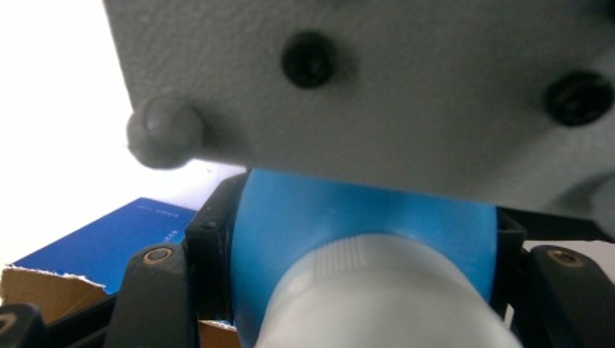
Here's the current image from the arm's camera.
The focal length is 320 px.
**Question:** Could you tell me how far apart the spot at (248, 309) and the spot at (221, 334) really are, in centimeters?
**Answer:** ~27.0 centimeters

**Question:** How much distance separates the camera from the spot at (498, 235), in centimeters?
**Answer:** ~8.9 centimeters

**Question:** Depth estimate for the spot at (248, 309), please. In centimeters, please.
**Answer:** ~8.7 centimeters

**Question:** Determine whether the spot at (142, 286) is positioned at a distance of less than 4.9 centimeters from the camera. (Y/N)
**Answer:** N

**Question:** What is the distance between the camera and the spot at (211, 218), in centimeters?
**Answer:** ~9.6 centimeters

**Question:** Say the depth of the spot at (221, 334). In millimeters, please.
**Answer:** ~316 millimeters

